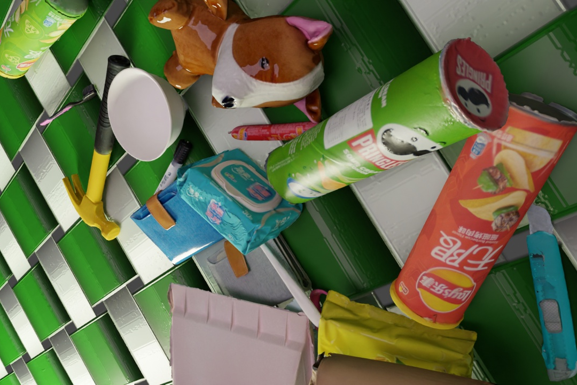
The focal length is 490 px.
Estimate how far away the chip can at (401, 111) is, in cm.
44.4
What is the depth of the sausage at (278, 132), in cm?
56.1
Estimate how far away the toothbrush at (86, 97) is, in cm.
81.0
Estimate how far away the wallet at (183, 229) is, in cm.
68.7
